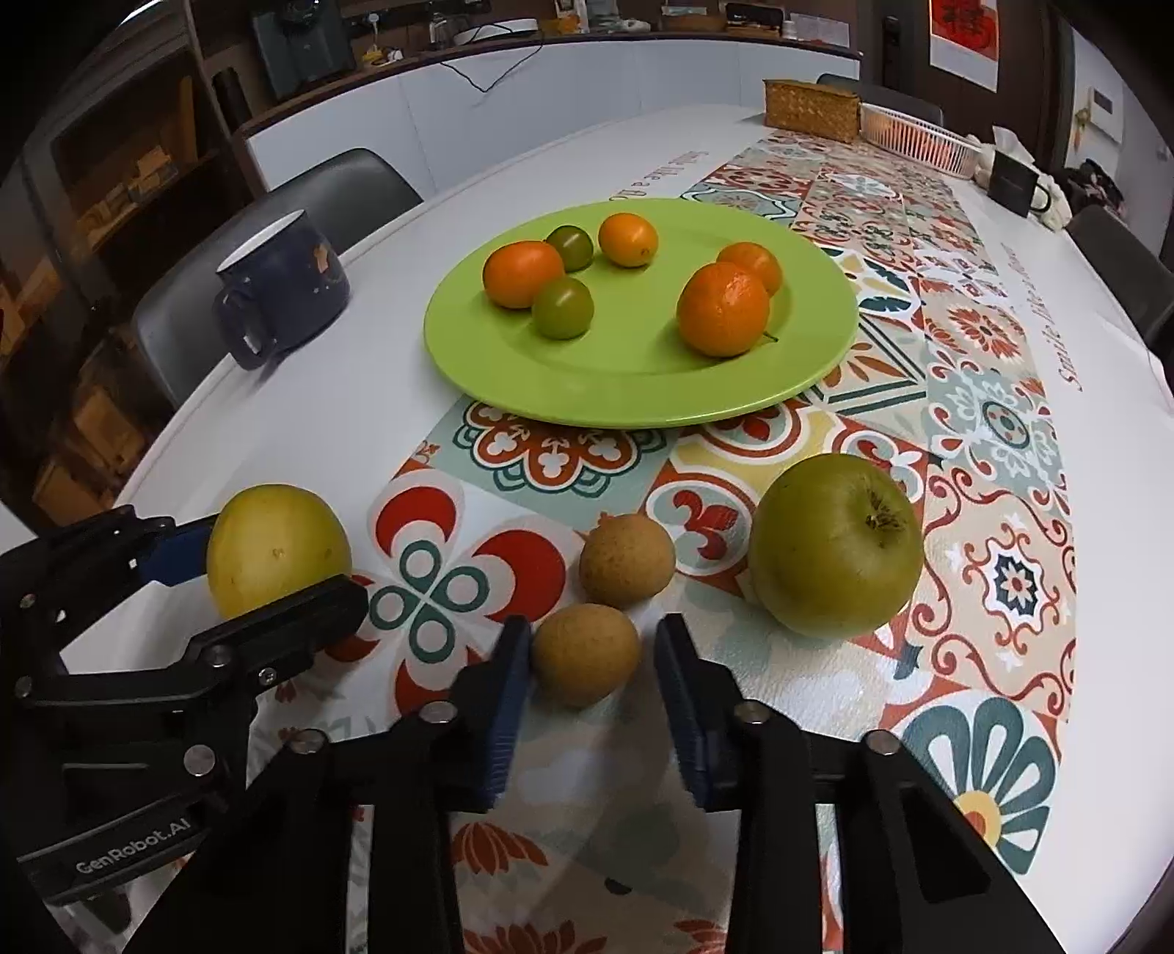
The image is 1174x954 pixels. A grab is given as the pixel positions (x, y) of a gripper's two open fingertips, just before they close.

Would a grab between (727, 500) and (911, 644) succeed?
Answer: Yes

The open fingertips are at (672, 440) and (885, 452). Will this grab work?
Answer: No

